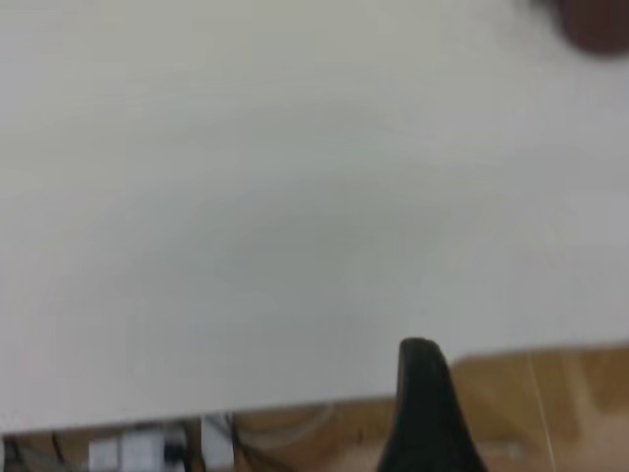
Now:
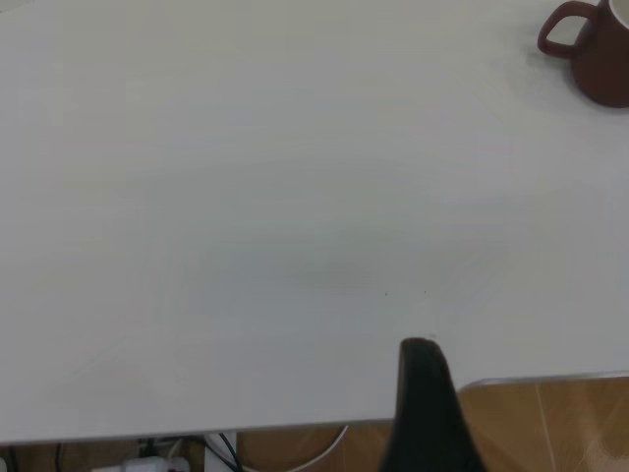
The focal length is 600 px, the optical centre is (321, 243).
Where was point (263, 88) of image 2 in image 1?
[245, 57]
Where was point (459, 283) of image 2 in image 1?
[449, 255]
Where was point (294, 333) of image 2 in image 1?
[284, 311]
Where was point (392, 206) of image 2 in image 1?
[380, 178]
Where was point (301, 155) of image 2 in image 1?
[286, 128]
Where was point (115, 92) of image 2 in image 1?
[91, 66]
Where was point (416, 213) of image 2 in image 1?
[405, 185]
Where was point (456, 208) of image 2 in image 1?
[445, 179]
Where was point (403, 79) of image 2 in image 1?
[389, 44]
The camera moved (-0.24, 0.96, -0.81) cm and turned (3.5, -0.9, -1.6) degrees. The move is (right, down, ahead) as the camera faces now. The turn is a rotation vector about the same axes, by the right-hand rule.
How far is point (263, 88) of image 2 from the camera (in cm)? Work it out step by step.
Match in image 1: (245, 57)
Lens distortion: small
Corrected for the turn = (245, 57) rotated by (-3.5, 0.9, 1.6) degrees = (260, 95)
Disparity in y = 95 − 88 = 7 px, too small to triangulate
Depth ≈ 56.4 cm
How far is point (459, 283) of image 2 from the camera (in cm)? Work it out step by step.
Match in image 1: (449, 255)
Lens distortion: small
Corrected for the turn = (449, 255) rotated by (-3.5, 0.9, 1.6) degrees = (458, 296)
Disparity in y = 296 − 283 = 13 px
Pixels from centre = 296 − 243 = 53 px
Depth = (focal length × move down − pixels from centre × move ahead) ÷ disparity = (600 × 0.96 − 53 × (-0.81)) ÷ 13 = (576 − (-42.93)) ÷ 13 = 618.93 ÷ 13 = 47.6 cm
